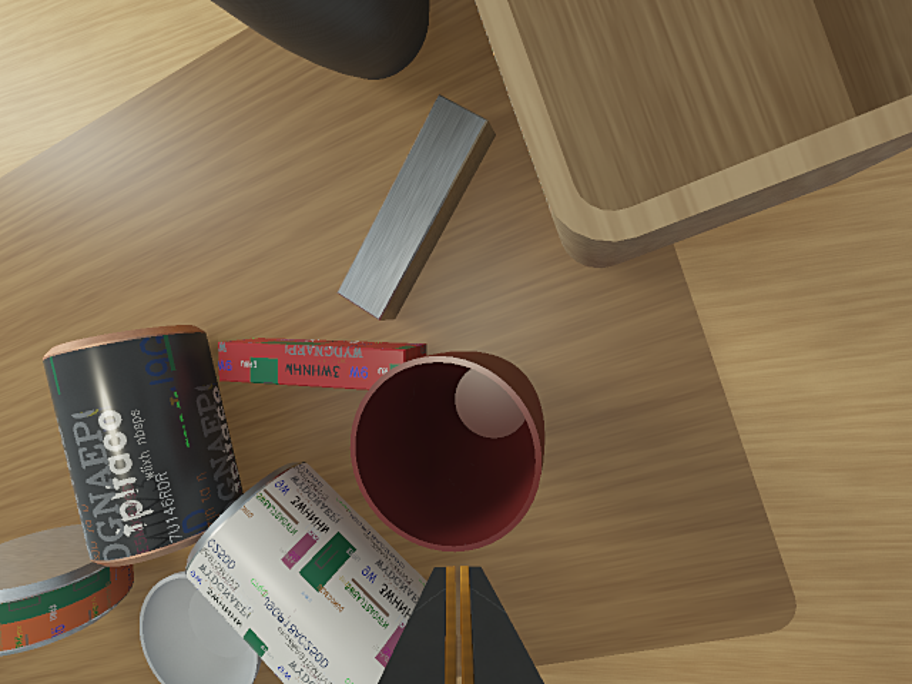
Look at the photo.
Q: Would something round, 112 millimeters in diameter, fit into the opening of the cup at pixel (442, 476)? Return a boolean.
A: false
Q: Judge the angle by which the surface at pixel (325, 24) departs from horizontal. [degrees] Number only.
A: 86
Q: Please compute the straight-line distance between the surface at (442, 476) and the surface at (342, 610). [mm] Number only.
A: 73
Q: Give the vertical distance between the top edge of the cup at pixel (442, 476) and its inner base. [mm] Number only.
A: 92
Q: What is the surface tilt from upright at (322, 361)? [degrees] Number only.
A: 90
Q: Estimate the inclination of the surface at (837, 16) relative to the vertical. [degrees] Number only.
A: 0
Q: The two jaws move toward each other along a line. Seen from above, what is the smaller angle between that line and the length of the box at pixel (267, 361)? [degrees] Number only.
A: 1
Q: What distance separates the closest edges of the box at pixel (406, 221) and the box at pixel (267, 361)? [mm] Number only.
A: 13
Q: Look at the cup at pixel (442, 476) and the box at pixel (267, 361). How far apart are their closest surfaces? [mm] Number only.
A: 9
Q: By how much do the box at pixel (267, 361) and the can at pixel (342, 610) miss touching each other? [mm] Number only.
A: 41
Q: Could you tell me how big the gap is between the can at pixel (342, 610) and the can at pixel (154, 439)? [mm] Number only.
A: 4
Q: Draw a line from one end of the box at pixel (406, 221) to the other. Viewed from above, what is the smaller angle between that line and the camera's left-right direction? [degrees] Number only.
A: 59
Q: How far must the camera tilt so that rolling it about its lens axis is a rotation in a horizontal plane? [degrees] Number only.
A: 15
